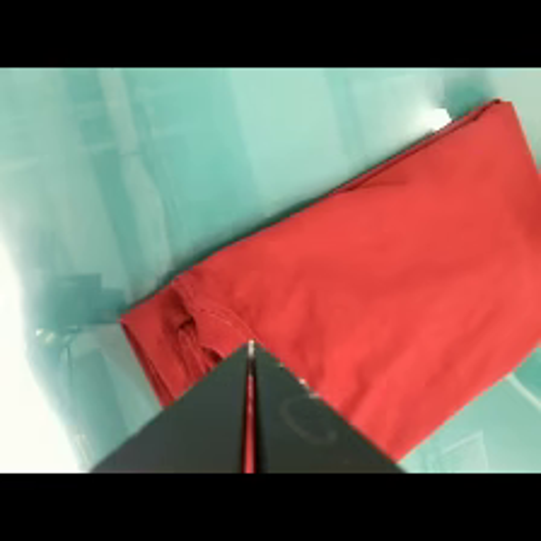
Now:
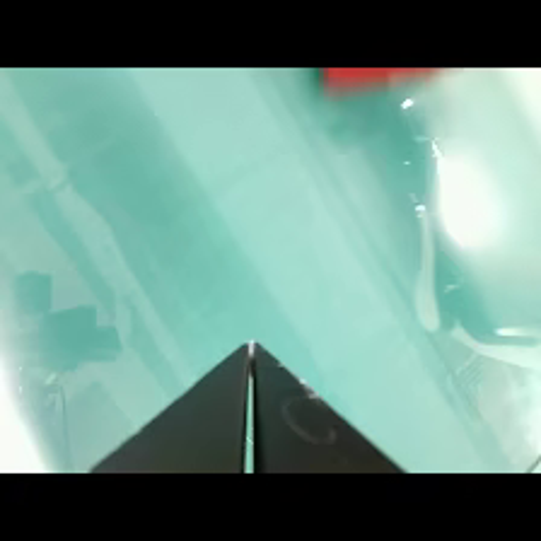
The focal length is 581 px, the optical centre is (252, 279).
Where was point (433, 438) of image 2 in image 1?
out of view
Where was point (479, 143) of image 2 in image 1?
out of view
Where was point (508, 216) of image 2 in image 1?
out of view
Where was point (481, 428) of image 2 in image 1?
out of view
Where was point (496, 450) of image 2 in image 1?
out of view
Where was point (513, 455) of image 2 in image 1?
out of view
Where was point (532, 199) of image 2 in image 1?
out of view
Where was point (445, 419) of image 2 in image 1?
out of view
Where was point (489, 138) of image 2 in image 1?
out of view
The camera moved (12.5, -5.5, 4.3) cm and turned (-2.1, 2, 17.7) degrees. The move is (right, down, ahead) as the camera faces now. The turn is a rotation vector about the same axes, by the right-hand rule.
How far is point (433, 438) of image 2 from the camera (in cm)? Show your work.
Match in image 1: out of view, so can't triangulate
Estimated depth: about 49.7 cm
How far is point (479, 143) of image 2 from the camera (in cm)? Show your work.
Match in image 1: out of view, so can't triangulate
Estimated depth: about 54.5 cm
